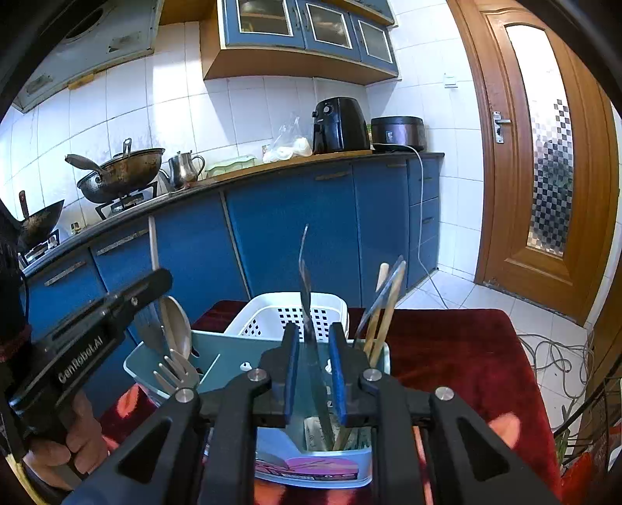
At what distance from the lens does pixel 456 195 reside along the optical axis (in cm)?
118.2

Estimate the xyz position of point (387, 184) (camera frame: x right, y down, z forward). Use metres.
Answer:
(0.321, -0.362, 0.930)

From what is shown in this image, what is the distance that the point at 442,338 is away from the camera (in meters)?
0.293

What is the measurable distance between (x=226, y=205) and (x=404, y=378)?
560mm

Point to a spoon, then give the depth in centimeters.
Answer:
(177, 326), 16.0 centimeters

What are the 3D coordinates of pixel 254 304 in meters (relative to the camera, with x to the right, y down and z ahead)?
(-0.074, 0.045, 0.300)

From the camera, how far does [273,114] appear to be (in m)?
1.036

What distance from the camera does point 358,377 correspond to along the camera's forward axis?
0.267ft

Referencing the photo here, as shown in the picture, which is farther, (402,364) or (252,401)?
(402,364)

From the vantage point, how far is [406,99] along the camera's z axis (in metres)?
1.133

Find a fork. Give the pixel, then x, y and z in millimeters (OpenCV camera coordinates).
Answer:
(188, 375), at (-101, 86, 163)

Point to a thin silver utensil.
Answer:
[305,280]

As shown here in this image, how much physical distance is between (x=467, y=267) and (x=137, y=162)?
5.672ft

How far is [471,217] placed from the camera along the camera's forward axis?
3.794ft

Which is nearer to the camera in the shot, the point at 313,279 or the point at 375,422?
the point at 375,422

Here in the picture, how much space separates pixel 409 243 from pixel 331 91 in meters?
1.042

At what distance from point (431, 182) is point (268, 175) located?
0.996m

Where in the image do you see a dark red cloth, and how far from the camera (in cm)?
(459,349), 26.6 cm

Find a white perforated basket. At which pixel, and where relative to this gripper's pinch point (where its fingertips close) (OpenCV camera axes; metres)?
[287,315], offset (-0.032, 0.023, 0.179)

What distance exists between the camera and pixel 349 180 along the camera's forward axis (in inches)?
31.62

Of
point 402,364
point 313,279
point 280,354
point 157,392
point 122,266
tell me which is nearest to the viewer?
point 280,354

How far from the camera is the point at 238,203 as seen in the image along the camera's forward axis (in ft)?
1.961

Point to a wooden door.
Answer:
(544, 155)
